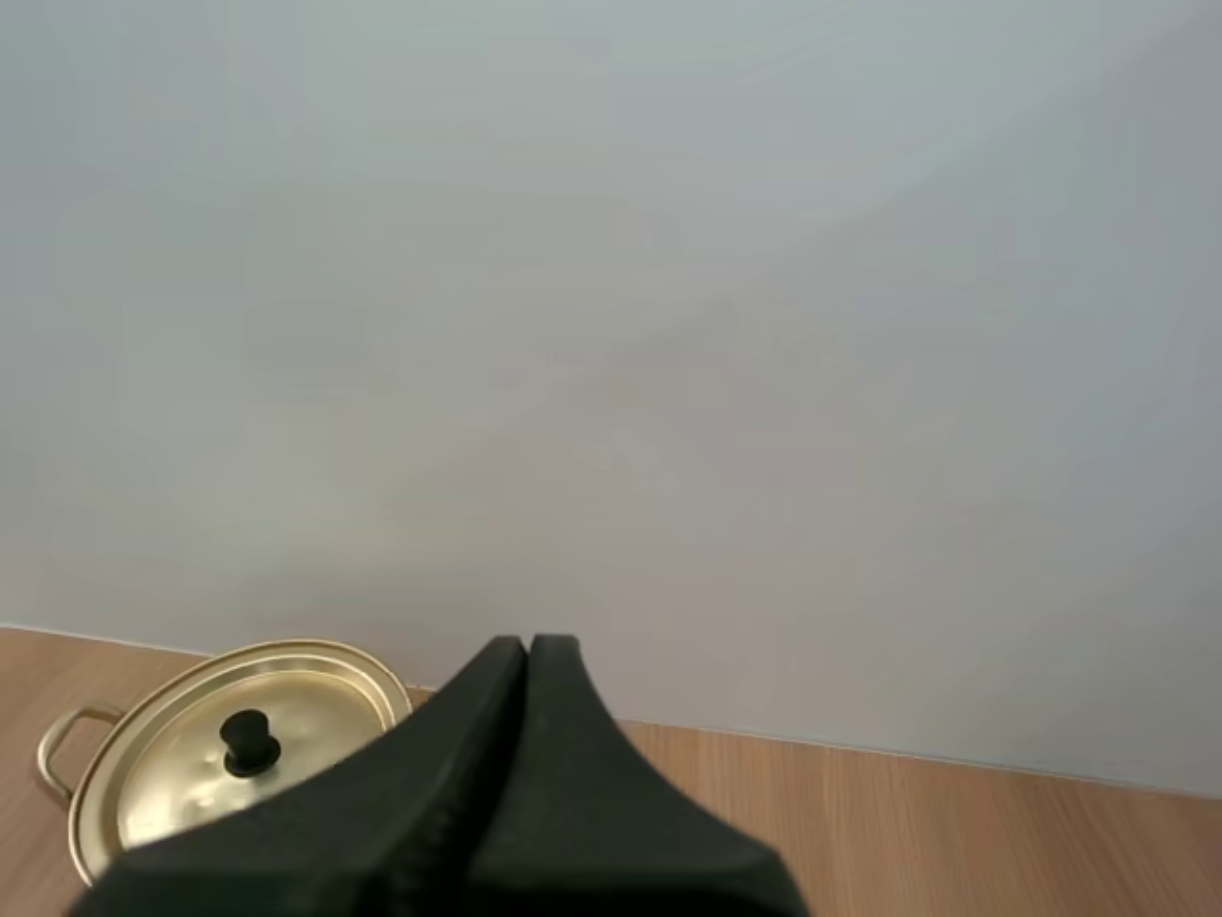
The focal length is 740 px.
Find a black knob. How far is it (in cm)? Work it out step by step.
Position in the image: (252, 753)
Edge pixels: (232, 715), (261, 773)
Size in the image = √((261 - 232)² + (773 - 715)²) = 65 px
Physical size ≈ 3.5 cm
Depth = focal length × physical size / size in the image = 740 × 3.5 / 65 = 39.8 cm
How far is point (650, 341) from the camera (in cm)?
36.1
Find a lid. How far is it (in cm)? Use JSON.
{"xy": [260, 717], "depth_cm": 38.7}
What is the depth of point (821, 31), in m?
0.282
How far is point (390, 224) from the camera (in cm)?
34.5
